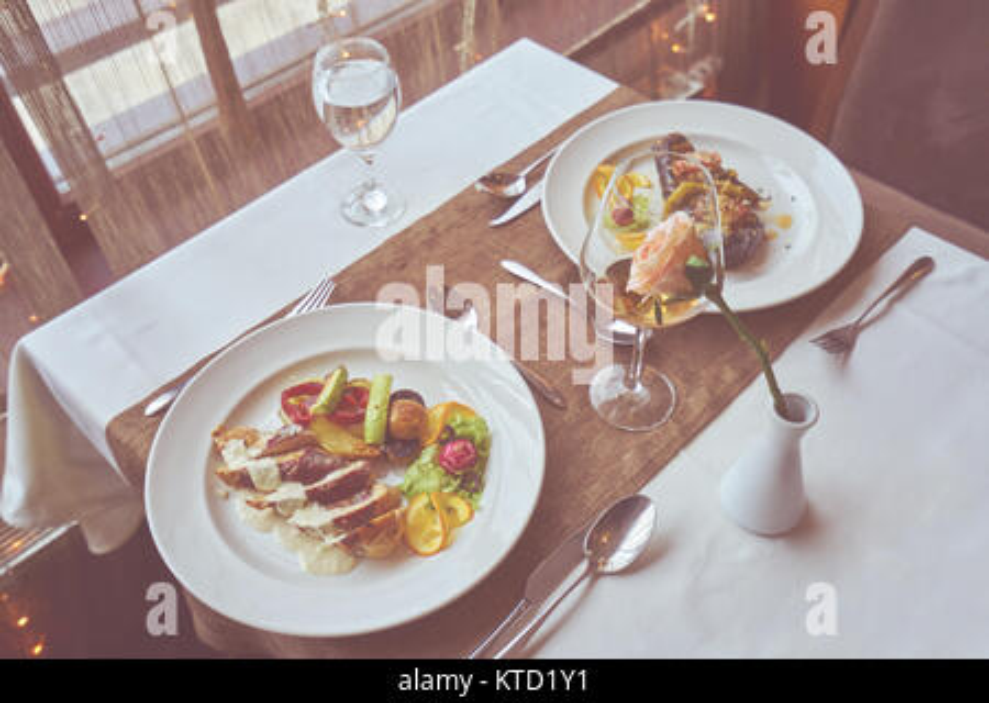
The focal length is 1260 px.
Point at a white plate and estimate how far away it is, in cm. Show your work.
Pixel: (273, 567)
Opposite edges: (154, 528), (537, 414)
Span in pixels = sqrt((537 - 154)^2 + (528 - 414)^2) = 400 px
True span: about 28.8 cm
Depth = focal length * true span / span in pixels = 1260 * 28.8 / 400 = 90.7 cm
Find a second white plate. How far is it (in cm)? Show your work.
Pixel: (754, 163)
Opposite edges: (563, 146), (860, 227)
Span in pixels = sqrt((860 - 563)^2 + (227 - 146)^2) = 308 px
True span: about 26.8 cm
Depth = focal length * true span / span in pixels = 1260 * 26.8 / 308 = 109.6 cm
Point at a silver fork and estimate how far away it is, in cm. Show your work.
Pixel: (295, 310)
Opposite edges: (146, 411), (335, 282)
Span in pixels = sqrt((335 - 146)^2 + (411 - 282)^2) = 229 px
True span: about 19.2 cm
Depth = focal length * true span / span in pixels = 1260 * 19.2 / 229 = 105.6 cm
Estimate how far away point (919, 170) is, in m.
1.396
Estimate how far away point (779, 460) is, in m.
0.849
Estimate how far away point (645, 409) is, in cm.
97.1
